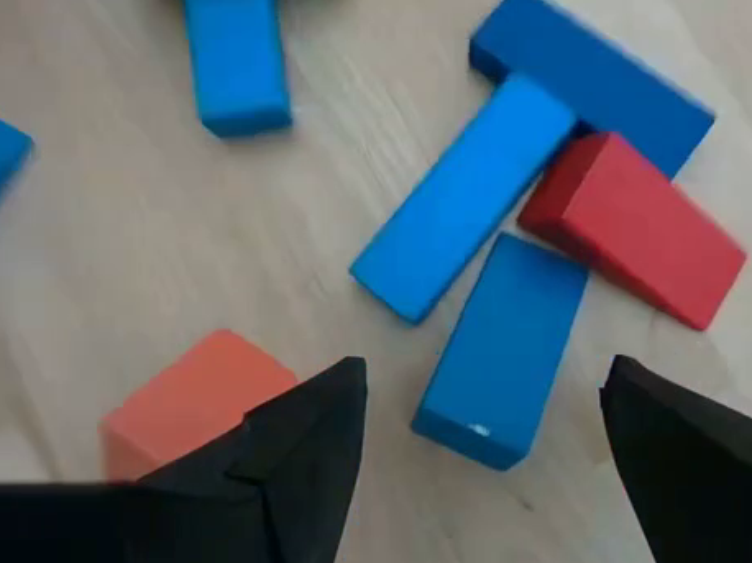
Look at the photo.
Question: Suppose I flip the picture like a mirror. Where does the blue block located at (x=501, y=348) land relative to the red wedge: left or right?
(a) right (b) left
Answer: (a)

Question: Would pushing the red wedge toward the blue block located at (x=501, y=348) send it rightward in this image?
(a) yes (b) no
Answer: (b)

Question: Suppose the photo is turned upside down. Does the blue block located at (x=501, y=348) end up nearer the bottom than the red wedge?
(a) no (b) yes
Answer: (a)

